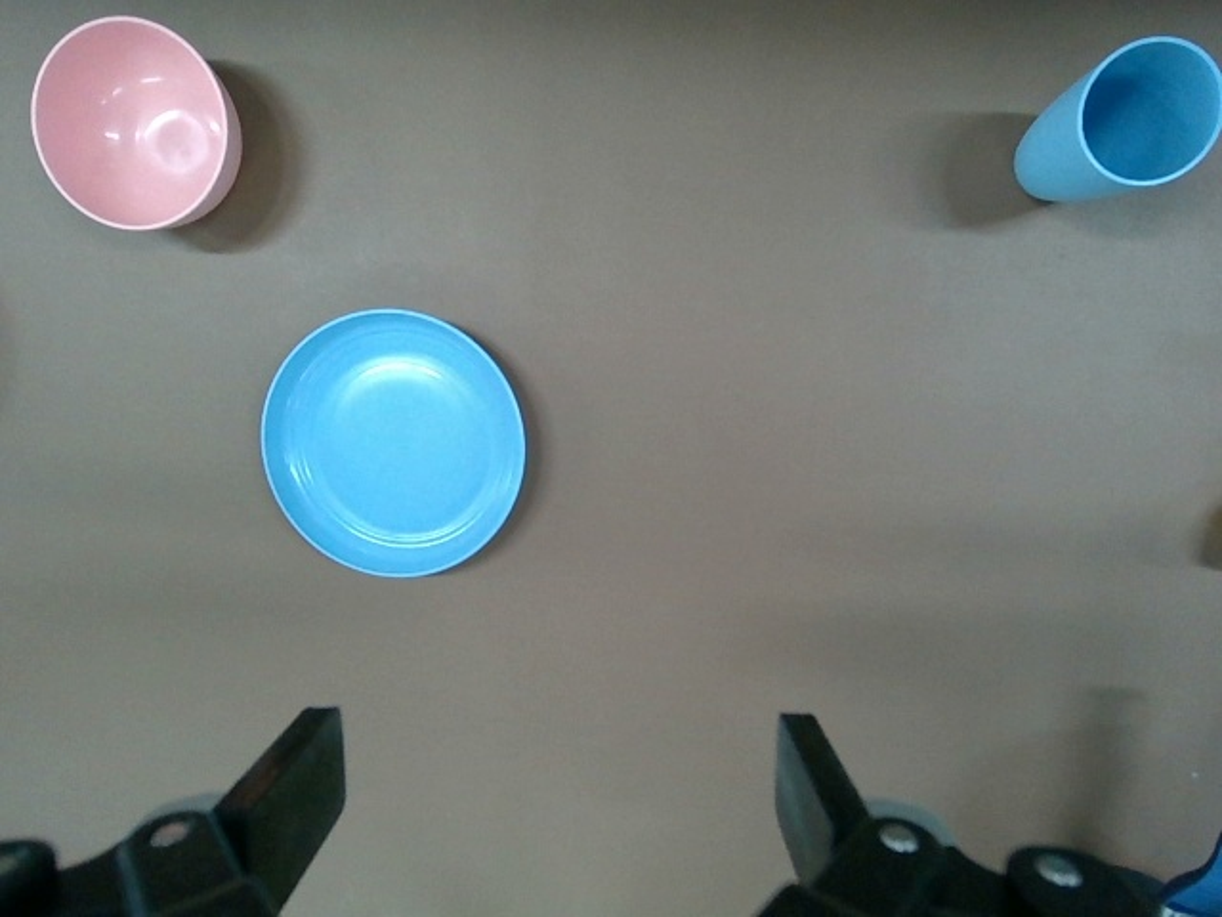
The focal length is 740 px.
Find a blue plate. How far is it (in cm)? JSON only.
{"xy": [394, 444], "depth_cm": 56.2}
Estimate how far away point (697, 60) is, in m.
0.511
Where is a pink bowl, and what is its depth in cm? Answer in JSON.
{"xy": [132, 125], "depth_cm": 52.9}
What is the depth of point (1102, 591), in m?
0.545
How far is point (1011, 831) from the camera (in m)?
0.577
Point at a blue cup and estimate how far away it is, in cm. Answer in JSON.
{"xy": [1117, 125], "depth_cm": 47.4}
